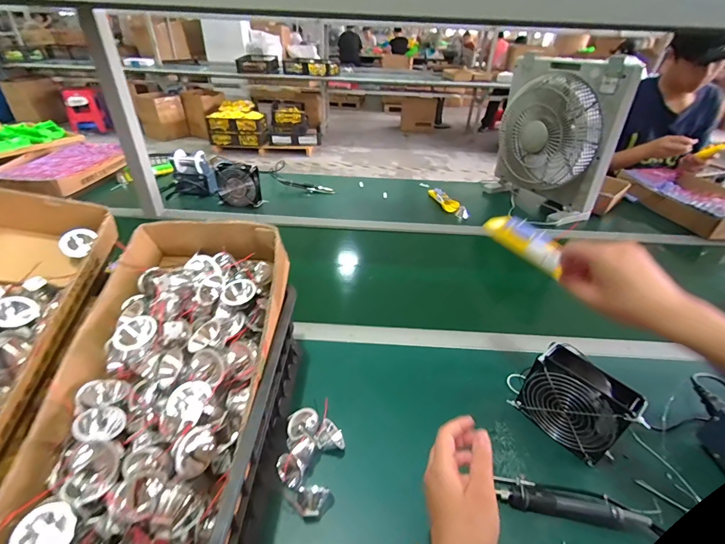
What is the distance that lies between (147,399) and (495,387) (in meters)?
0.489

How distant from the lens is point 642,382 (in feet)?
1.896

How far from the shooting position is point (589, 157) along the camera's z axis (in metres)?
0.999

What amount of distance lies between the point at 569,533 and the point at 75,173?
1388 millimetres

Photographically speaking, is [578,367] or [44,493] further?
[578,367]

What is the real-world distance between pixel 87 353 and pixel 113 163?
3.280ft

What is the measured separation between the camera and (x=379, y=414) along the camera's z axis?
0.581 metres

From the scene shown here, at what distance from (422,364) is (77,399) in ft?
1.529

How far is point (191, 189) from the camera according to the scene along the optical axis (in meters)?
1.105

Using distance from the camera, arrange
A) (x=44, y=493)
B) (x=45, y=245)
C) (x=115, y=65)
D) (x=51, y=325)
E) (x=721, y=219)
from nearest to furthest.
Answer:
1. (x=44, y=493)
2. (x=51, y=325)
3. (x=45, y=245)
4. (x=115, y=65)
5. (x=721, y=219)

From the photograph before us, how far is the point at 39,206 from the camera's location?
531mm

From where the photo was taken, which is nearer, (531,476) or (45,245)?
(531,476)

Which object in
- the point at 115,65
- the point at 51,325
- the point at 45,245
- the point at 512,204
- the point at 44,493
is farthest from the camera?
the point at 512,204

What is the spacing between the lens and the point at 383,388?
0.595 m

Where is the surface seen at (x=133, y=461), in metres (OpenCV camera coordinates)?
(-0.231, 0.191, 0.361)

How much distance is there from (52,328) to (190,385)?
20.3 cm

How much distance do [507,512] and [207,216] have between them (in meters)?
0.991

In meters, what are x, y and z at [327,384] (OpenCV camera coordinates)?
(-0.056, 0.181, 0.579)

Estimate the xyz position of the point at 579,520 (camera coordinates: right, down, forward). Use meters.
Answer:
(0.251, 0.287, 0.415)

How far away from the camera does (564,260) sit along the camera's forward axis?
0.411 m

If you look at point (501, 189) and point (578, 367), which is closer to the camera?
point (578, 367)

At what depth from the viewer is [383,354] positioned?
62.3 cm

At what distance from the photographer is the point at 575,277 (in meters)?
0.399
